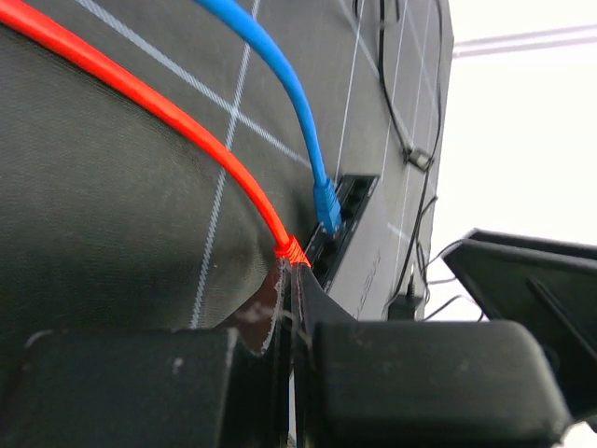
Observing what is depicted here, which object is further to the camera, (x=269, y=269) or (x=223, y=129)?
(x=269, y=269)

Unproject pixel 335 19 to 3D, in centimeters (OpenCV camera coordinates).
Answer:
(2.2, -12.5, 21.9)

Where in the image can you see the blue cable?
(292, 83)

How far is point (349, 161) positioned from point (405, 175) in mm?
182

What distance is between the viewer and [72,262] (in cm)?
9.4

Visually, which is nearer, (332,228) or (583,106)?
(332,228)

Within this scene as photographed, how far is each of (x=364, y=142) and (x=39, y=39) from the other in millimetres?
230

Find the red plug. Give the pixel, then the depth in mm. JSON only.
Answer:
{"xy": [291, 250], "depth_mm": 167}

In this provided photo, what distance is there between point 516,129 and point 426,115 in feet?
0.838

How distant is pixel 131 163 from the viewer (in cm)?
10.7

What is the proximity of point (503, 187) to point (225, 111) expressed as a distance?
0.634m

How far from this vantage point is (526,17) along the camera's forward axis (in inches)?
24.06

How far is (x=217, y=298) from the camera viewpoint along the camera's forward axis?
14.6cm

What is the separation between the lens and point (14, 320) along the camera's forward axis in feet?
0.273

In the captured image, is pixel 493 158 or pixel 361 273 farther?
pixel 493 158

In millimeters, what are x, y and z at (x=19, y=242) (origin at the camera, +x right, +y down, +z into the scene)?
(-64, 4, 83)

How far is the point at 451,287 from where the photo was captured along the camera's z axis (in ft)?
2.140

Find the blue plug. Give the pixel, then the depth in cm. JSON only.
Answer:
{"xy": [327, 207], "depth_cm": 19.3}

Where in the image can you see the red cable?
(149, 93)

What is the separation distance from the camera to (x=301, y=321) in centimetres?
8.5

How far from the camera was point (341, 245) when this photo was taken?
20.3 centimetres
